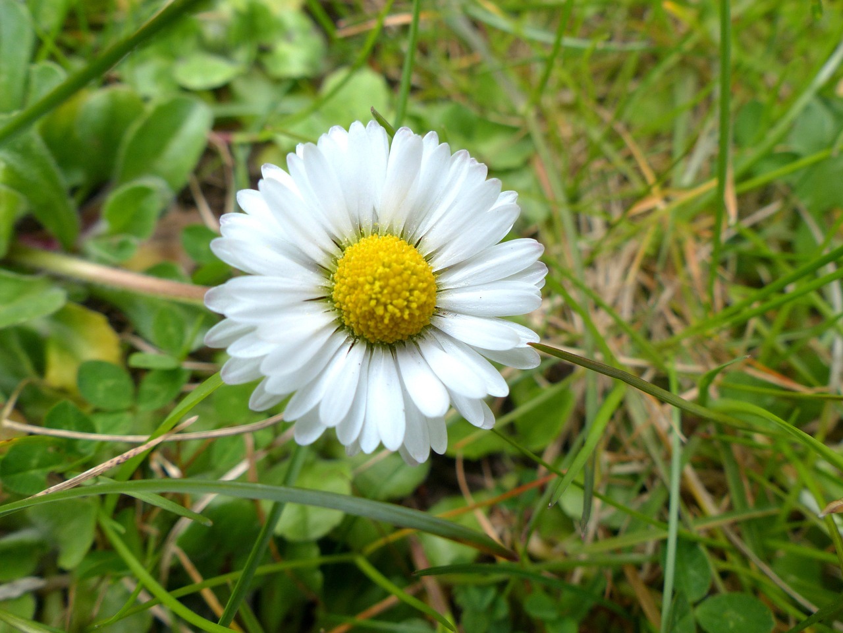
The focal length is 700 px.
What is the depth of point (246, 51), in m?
0.080
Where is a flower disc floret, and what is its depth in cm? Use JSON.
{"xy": [384, 289], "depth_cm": 4.7}
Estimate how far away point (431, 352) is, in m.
0.048
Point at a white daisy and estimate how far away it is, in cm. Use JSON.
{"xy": [374, 289], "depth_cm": 4.7}
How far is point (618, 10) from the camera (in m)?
0.088
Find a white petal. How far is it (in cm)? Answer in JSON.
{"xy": [492, 264], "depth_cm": 4.8}
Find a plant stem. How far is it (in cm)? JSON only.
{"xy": [105, 275], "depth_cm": 6.5}
